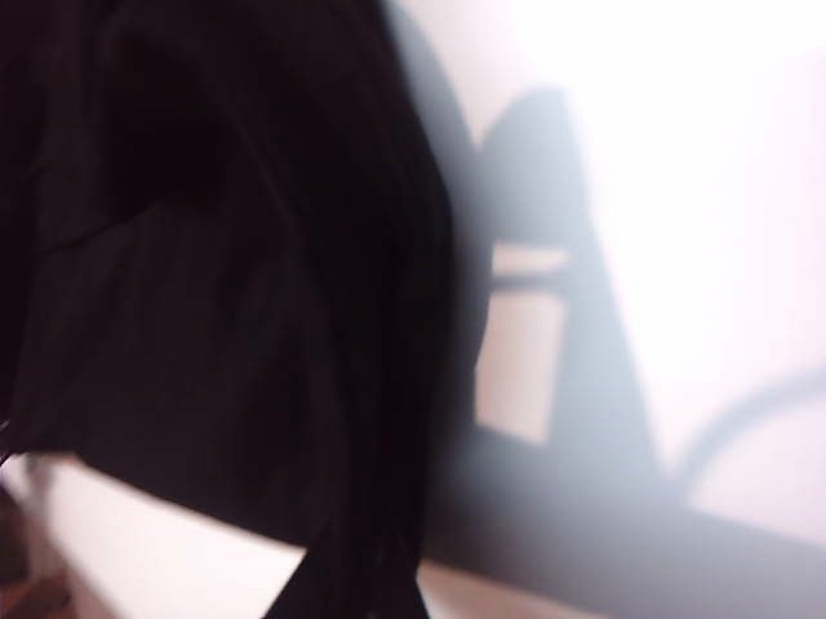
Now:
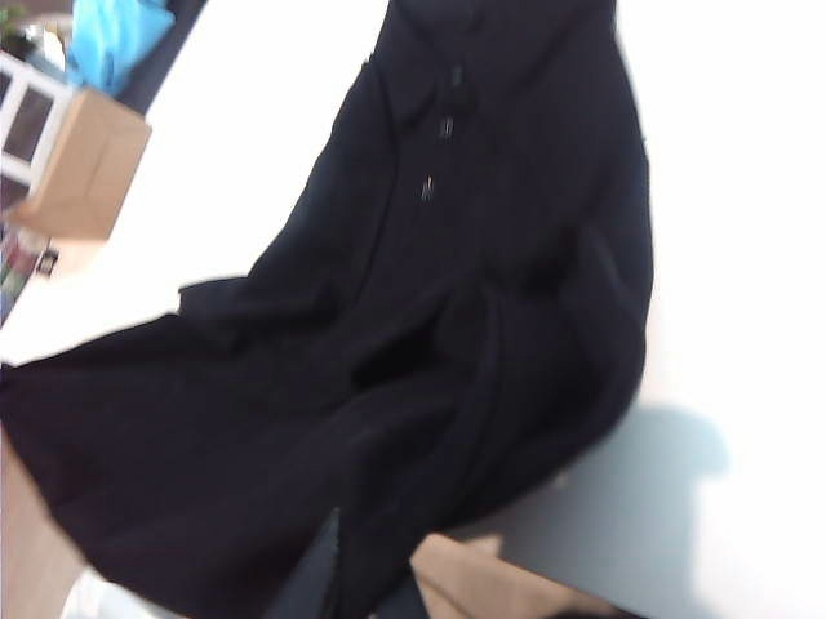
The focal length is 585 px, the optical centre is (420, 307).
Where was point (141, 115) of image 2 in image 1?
out of view
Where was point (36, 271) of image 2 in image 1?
out of view
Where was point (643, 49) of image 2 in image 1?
out of view
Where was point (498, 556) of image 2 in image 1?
out of view
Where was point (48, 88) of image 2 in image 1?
out of view
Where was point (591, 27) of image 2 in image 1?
out of view
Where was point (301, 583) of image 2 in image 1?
on the gripper
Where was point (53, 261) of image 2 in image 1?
out of view
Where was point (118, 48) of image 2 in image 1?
out of view
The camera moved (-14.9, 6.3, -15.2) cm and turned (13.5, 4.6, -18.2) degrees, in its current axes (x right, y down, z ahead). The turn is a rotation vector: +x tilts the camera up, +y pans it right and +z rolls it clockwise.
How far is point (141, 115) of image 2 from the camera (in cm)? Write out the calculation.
Same point in image 1: out of view, so can't triangulate
Depth by eye ≈ 85.4 cm
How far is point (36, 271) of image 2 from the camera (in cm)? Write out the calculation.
Same point in image 1: out of view, so can't triangulate
Depth by eye ≈ 94.8 cm
